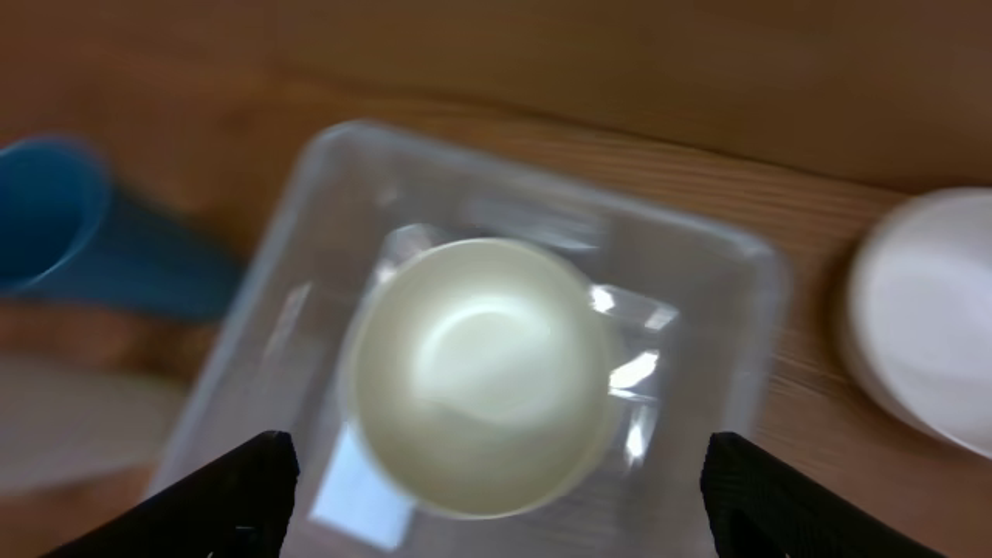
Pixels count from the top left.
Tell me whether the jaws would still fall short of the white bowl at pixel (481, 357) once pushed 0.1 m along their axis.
yes
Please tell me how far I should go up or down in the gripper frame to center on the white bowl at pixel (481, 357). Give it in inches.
4.9 in down
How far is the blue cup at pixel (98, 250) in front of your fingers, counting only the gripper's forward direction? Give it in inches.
7.1 in
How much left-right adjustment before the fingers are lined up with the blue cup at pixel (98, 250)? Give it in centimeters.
21.7 cm to the left
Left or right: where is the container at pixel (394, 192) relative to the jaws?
left
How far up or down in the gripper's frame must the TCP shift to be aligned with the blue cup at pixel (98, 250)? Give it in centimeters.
2.9 cm down
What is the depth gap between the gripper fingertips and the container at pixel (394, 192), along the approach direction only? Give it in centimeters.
27.1 cm
